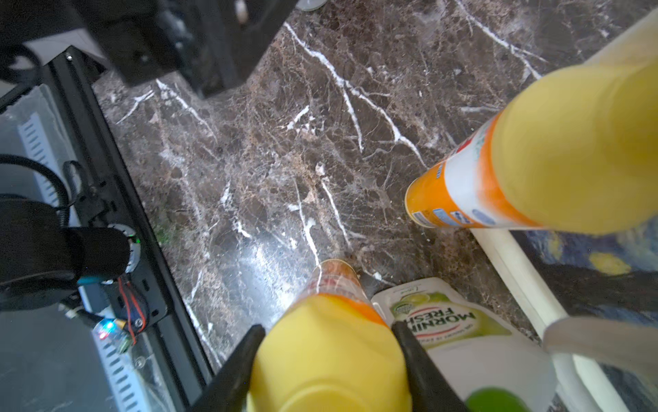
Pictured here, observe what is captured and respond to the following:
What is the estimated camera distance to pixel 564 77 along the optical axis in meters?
0.073

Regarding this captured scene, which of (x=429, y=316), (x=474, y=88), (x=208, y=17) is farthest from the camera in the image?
(x=474, y=88)

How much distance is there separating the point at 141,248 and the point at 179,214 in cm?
6.1

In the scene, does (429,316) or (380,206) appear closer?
(429,316)

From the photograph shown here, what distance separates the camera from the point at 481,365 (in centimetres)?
10.9

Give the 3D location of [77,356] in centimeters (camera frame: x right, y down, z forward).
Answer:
(-32.8, 18.6, 30.2)

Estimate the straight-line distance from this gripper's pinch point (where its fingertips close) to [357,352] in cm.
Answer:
2.8

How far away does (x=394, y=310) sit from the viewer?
0.203 metres

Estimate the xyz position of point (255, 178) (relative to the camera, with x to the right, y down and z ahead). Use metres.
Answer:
(-0.094, -0.032, 0.299)

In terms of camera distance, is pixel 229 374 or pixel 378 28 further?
pixel 378 28

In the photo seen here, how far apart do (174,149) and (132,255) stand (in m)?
0.138

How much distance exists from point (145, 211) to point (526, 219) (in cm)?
39.6

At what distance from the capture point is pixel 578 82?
6.8cm

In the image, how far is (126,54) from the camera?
0.073 meters

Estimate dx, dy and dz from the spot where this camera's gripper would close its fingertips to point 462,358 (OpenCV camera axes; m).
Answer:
(0.066, 0.021, 0.019)

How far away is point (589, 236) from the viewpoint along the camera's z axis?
0.411 ft

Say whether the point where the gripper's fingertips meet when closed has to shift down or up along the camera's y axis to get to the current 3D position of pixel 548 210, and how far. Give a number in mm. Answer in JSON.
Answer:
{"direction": "up", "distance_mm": 49}

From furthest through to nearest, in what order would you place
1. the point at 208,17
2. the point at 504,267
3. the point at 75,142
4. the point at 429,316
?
1. the point at 75,142
2. the point at 504,267
3. the point at 429,316
4. the point at 208,17

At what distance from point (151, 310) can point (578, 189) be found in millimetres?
389

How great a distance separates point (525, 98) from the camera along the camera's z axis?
8.0 cm

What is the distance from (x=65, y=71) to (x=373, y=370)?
0.555 m

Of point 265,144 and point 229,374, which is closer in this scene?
point 229,374

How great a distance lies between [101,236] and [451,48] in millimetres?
465

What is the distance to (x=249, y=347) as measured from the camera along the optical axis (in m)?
0.079

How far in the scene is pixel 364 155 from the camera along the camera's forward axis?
0.284 metres

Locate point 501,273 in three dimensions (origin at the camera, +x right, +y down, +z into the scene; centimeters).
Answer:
(18.6, 6.9, 24.6)

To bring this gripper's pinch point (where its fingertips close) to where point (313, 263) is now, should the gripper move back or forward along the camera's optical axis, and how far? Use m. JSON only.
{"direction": "forward", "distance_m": 0.183}
